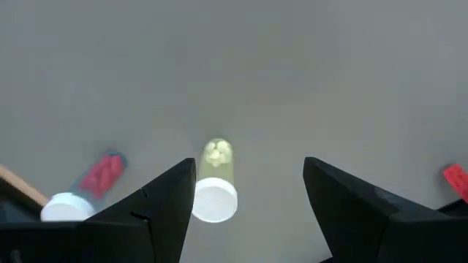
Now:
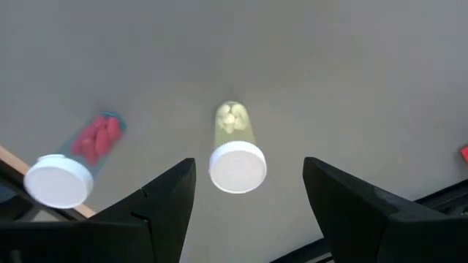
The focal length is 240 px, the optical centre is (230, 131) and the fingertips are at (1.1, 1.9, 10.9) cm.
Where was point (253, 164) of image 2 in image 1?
[226, 199]
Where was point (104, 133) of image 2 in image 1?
[108, 170]
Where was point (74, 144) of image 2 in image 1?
[82, 182]
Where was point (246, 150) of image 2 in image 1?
[221, 186]
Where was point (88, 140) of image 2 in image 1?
[93, 178]
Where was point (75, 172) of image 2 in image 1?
[81, 208]
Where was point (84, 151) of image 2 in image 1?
[89, 188]
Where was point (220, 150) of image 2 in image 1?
[200, 184]
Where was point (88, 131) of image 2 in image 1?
[94, 170]
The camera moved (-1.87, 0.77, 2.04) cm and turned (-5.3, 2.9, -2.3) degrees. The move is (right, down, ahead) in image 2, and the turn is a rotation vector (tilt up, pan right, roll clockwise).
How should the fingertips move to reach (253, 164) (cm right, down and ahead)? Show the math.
Same point in image 1: (226, 199)
Lens distortion: small
Corrected for the turn = (226, 199) rotated by (5.3, -2.9, 2.3) degrees = (212, 175)
Parallax in x = 212 - 253 = -41 px
Pixels from centre = 212 - 230 = -18 px
Depth = (focal length * move right - pixels from centre * move ahead) / parallax = (240 * (-1.87) - (-18) * 2.04) / (-41) = (-448.8 - (-36.72)) / (-41) = -412.08 / (-41) = 10.1 cm
Right of the camera = (x - centre x) * depth / focal length = (253 - 230) * 10.1 / 240 = 1.0 cm
Down from the camera = (y - centre y) * depth / focal length = (164 - 131) * 10.1 / 240 = 1.4 cm
Offset = (right, down, depth) - fingertips = (1.0, 1.4, 10.1) - (1.1, 1.9, 10.9) = (-0.1, -0.5, -0.8) cm
Between the fingers? yes
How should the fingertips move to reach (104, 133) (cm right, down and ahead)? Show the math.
Same point in image 1: (108, 170)
Lens distortion: small, but the point shifts too little to triangulate reliably
Estimated depth: about 13.8 cm
Right of the camera = (x - centre x) * depth / focal length = (104 - 230) * 13.8 / 240 = -7.2 cm
Down from the camera = (y - centre y) * depth / focal length = (133 - 131) * 13.8 / 240 = 0.1 cm
Offset = (right, down, depth) - fingertips = (-7.2, 0.1, 13.8) - (1.1, 1.9, 10.9) = (-8.3, -1.8, 2.9) cm
Between the fingers? no
